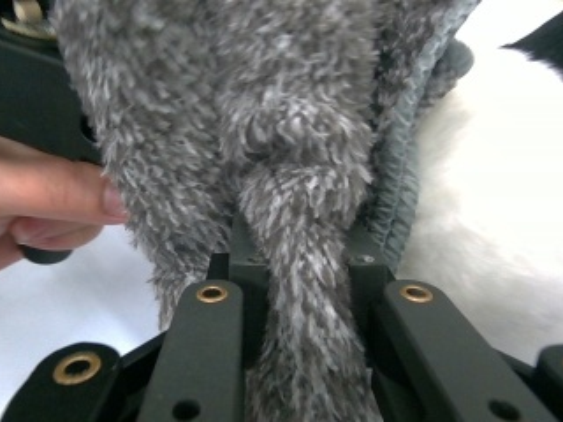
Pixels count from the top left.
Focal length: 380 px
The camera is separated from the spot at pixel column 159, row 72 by 88 mm.
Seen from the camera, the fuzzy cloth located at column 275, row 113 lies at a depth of 81 mm.
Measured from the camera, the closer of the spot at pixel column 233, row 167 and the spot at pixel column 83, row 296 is the spot at pixel column 233, row 167.
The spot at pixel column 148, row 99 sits 89 mm from the camera.
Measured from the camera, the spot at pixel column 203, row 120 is 86 mm away.
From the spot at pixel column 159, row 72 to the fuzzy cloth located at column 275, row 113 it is 31 mm.
